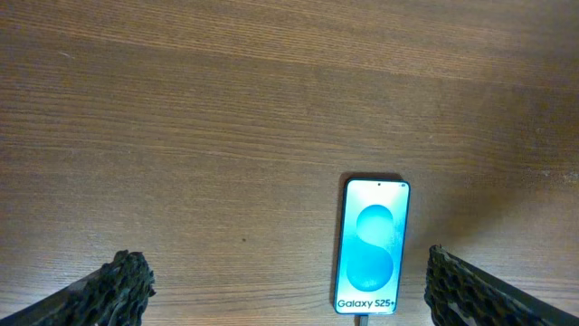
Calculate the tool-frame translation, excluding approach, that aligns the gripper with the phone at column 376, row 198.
Move the gripper 96 millimeters right and 106 millimeters down.
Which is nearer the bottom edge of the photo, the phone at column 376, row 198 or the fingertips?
The fingertips are closer to the bottom edge than the phone at column 376, row 198.
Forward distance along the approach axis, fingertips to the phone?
204 millimeters or so.
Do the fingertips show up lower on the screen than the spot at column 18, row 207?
Yes.
